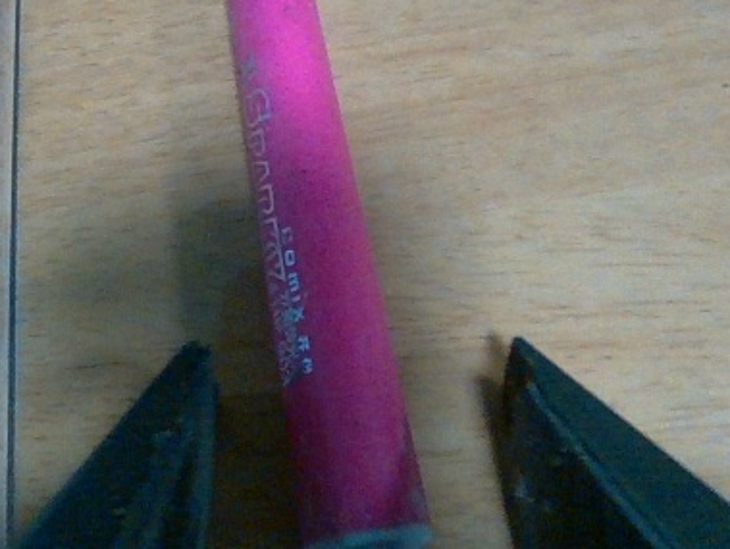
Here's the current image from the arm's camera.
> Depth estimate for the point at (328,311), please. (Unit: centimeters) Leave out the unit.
10.1
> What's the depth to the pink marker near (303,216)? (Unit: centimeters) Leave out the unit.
10.7
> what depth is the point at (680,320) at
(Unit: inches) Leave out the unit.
4.6
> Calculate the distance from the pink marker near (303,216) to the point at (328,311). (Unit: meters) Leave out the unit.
0.014
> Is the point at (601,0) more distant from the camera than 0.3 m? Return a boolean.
False
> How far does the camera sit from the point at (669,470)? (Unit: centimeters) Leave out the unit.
7.8
